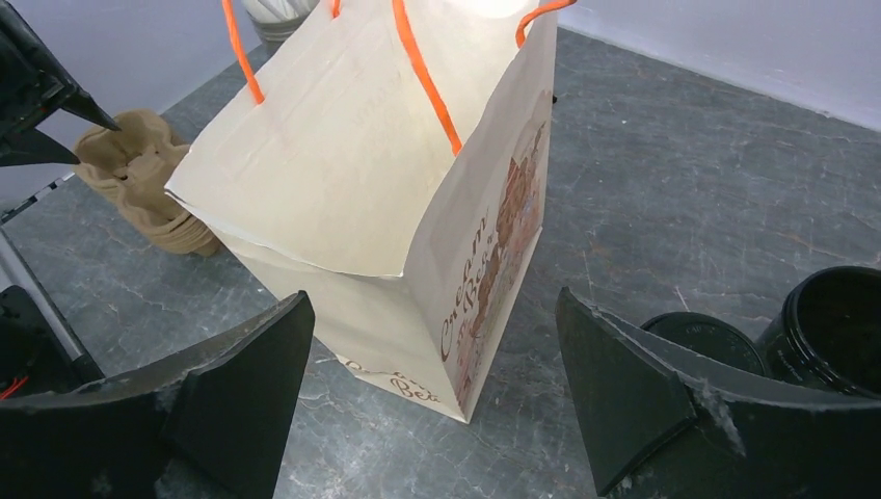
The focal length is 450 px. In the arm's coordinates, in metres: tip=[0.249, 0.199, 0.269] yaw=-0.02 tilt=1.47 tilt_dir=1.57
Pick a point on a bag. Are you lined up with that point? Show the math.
Bag: pixel (362, 181)
Spot straight below the gripper: (477, 446)
Error right in the picture ≈ -0.069 m
Error up in the picture ≈ 0.157 m
Picture right, in the arm's axes = (cos(yaw), sin(yaw)) = (cos(-0.02), sin(-0.02)) = (1.000, -0.020)
Picture up, in the arm's axes = (-sin(yaw), cos(yaw)) = (0.020, 1.000)
Move = error right * picture right + error up * picture up = -0.069 * (1.000, -0.020) + 0.157 * (0.020, 1.000) = (-0.066, 0.158) m
New position = tip + move = (0.249, 0.199) + (-0.066, 0.158) = (0.183, 0.357) m
Length of the move = sqrt((-0.066)^2 + 0.158^2) = 0.171 m
Lined up (within 0.02 m)? 0.171 >= 0.02, so no
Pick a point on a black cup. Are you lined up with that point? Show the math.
Black cup: pixel (808, 363)
Spot straight below the gripper: (477, 446)
Error right in the picture ≈ 0.212 m
Error up in the picture ≈ 0.026 m
Picture right, in the arm's axes = (cos(yaw), sin(yaw)) = (cos(-0.02), sin(-0.02)) = (1.000, -0.020)
Picture up, in the arm's axes = (-sin(yaw), cos(yaw)) = (0.020, 1.000)
Move = error right * picture right + error up * picture up = 0.212 * (1.000, -0.020) + 0.026 * (0.020, 1.000) = (0.213, 0.022) m
New position = tip + move = (0.249, 0.199) + (0.213, 0.022) = (0.462, 0.221) m
Length of the move = sqrt(0.213^2 + 0.022^2) = 0.214 m
Lined up (within 0.02 m)? 0.214 >= 0.02, so no
